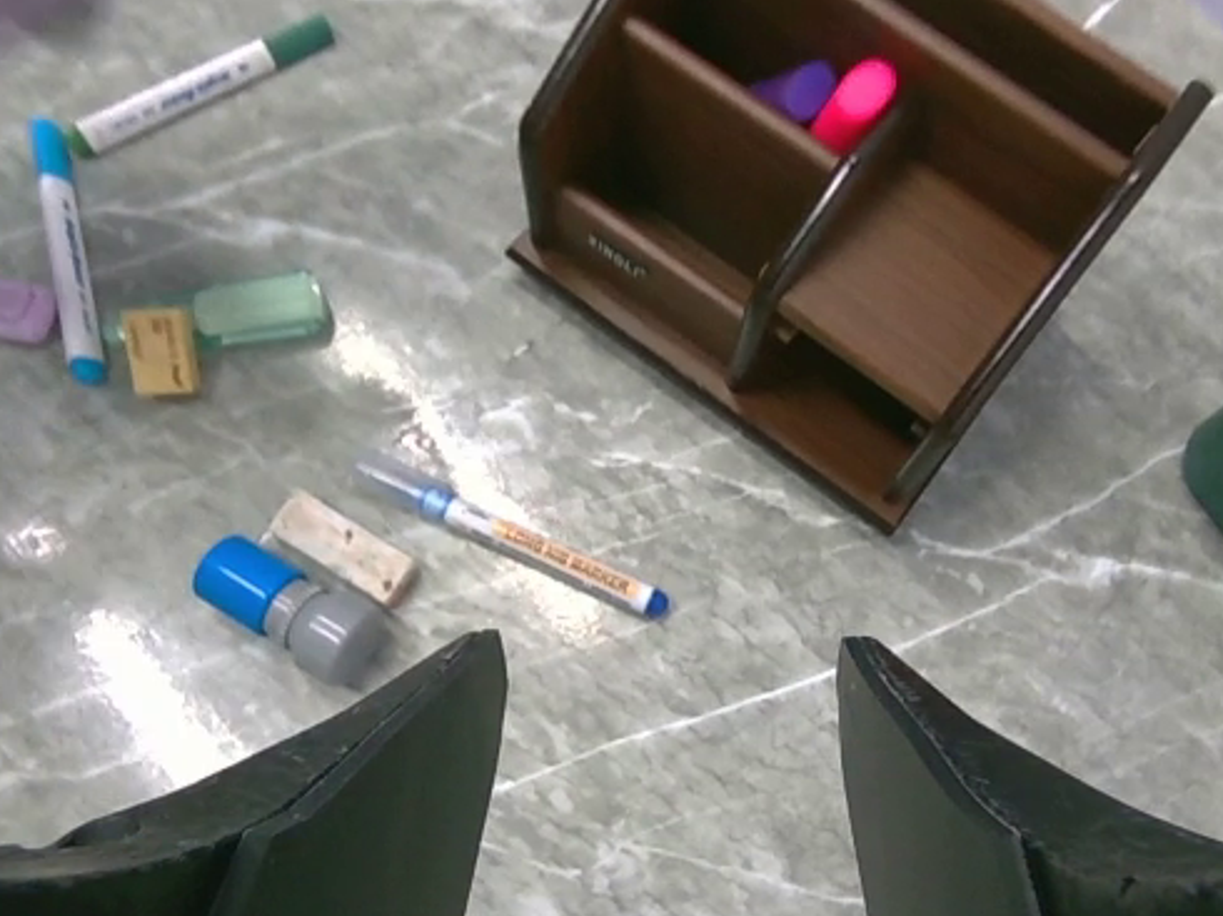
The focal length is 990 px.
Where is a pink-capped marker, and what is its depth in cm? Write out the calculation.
Pixel: (867, 91)
Opposite edges: (829, 147), (885, 62)
Size in pixels = √((885 - 829)² + (147 - 62)²) = 102 px
Physical size ≈ 3.2 cm
Depth = focal length × physical size / size in pixels = 990 × 3.2 / 102 = 31.1 cm
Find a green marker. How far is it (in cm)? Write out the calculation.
Pixel: (178, 96)
Opposite edges: (70, 146), (330, 25)
Size in pixels = √((330 - 70)² + (146 - 25)²) = 287 px
Physical size ≈ 12.5 cm
Depth = focal length × physical size / size in pixels = 990 × 12.5 / 287 = 43.1 cm
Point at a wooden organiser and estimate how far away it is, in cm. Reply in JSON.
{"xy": [849, 300], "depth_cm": 33.5}
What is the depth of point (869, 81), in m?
0.32
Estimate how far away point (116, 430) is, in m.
0.39
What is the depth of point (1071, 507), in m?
0.42
